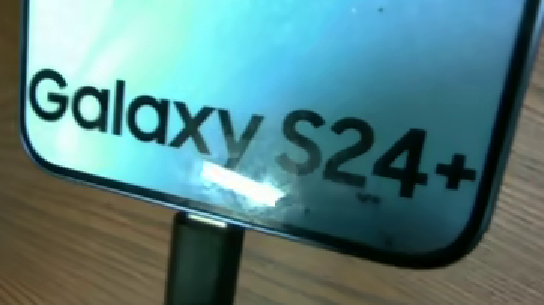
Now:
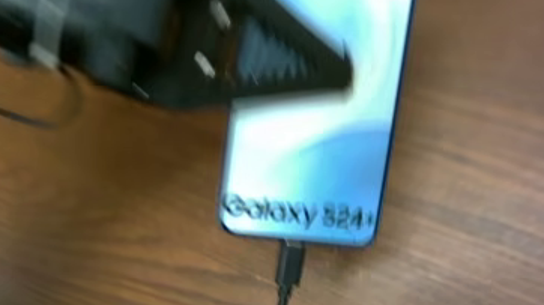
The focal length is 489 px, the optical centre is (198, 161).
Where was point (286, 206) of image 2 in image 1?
moved
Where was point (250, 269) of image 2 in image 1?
hidden
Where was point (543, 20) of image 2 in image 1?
out of view
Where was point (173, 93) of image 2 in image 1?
moved
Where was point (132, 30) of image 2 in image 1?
moved
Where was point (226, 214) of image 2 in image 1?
moved
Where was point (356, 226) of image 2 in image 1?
moved
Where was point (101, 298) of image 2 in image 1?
[67, 225]
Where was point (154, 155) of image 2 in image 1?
hidden
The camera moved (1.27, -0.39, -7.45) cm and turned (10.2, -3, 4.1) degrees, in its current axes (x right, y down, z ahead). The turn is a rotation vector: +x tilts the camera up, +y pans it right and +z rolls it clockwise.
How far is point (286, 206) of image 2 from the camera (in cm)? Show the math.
Match in image 1: it moved, so can't triangulate
Estimated depth ≈ 22.0 cm
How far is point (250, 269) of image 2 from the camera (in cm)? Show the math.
Match in image 1: hidden, so can't triangulate
Estimated depth ≈ 34.8 cm
